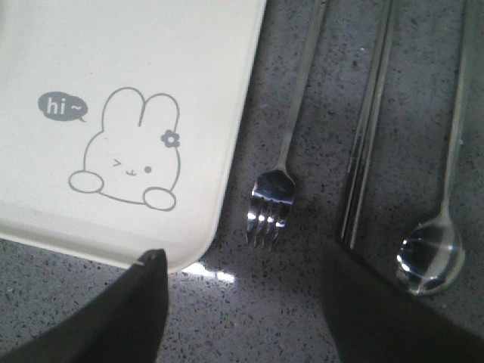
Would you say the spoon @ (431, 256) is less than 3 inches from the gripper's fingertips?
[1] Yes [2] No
2
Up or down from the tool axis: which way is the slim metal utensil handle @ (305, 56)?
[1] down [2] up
2
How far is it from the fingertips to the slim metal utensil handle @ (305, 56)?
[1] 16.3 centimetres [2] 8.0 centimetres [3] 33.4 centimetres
1
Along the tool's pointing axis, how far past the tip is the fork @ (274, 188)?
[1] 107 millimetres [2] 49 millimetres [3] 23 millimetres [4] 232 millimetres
1
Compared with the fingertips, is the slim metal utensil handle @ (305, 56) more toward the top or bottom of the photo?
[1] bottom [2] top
2
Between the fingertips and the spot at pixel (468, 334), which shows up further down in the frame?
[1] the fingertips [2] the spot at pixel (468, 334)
2
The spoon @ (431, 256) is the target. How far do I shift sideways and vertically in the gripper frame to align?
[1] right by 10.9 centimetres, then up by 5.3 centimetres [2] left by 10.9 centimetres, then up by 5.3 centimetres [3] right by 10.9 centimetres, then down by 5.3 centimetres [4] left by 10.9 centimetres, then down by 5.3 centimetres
3
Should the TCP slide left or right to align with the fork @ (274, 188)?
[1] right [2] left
1
